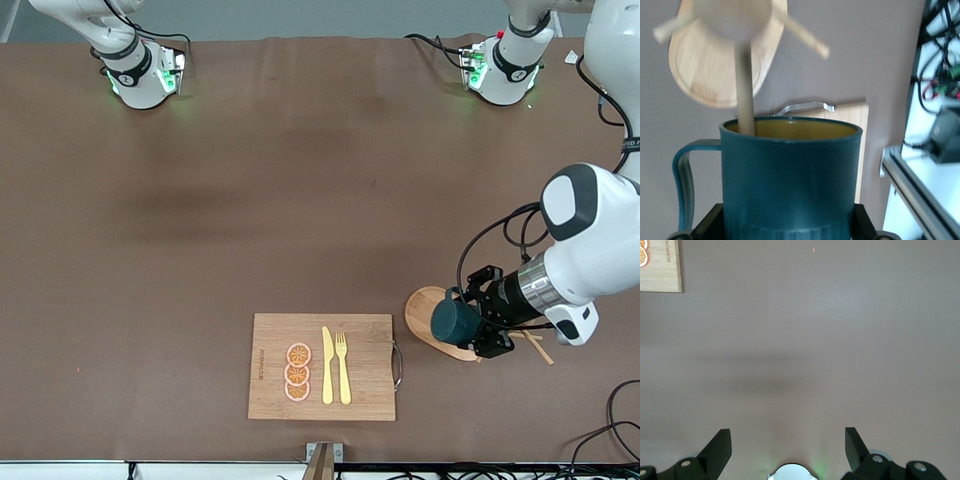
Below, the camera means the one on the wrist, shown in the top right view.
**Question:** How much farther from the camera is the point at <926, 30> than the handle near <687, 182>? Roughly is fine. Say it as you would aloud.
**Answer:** two hundred forty-five millimetres

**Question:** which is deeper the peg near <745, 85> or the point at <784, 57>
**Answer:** the point at <784, 57>

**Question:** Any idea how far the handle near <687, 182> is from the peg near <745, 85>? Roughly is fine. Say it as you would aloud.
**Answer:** seventy-six millimetres

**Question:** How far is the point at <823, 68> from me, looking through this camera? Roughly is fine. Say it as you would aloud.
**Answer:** three hundred ninety-eight millimetres

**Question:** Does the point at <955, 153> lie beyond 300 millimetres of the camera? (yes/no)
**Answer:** yes

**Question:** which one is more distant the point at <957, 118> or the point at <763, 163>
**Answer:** the point at <957, 118>

